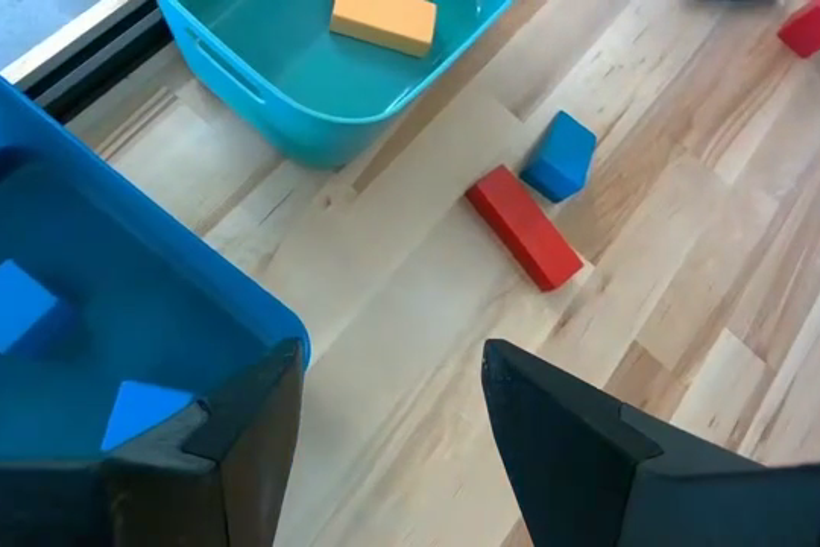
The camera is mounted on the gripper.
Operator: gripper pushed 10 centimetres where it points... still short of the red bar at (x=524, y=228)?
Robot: yes
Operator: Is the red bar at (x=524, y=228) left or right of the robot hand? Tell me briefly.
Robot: Right, I think.
